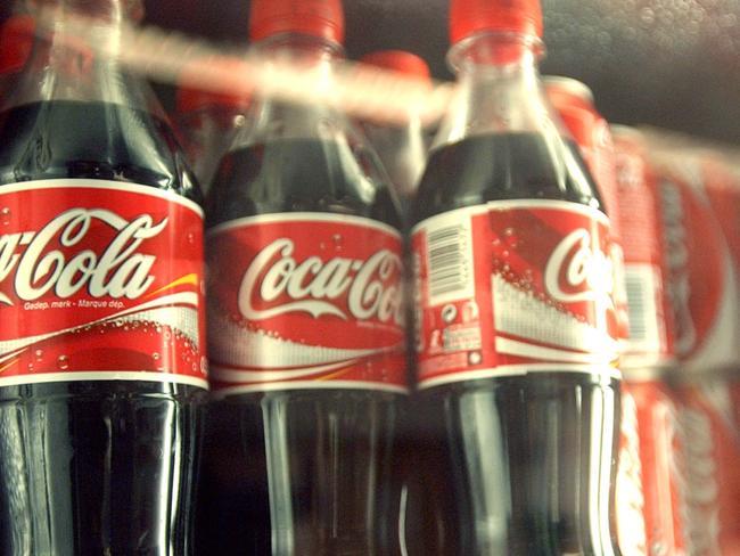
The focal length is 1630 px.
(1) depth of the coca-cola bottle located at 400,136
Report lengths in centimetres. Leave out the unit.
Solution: 65.4
